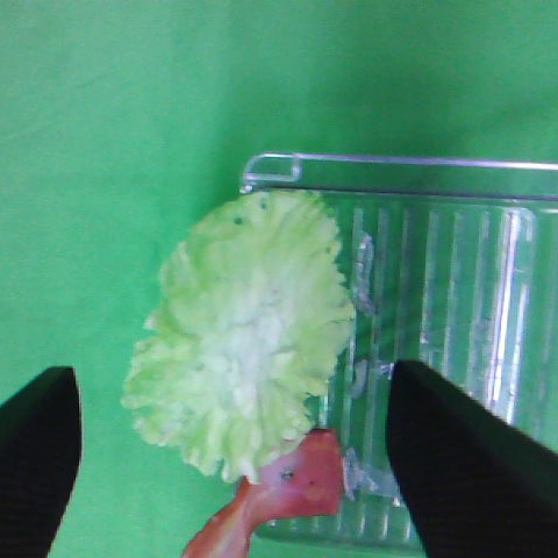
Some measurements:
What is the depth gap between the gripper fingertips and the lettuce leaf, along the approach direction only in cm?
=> 9.3
